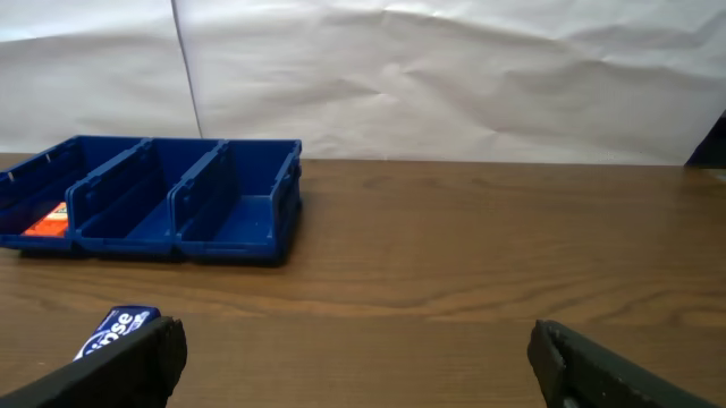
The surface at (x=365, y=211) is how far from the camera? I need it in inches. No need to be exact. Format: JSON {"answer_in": 19}
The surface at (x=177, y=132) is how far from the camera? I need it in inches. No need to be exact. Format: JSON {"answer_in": 23}
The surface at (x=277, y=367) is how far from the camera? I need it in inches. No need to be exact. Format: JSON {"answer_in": 11}
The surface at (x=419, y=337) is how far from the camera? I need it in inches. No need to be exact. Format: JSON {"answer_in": 12}
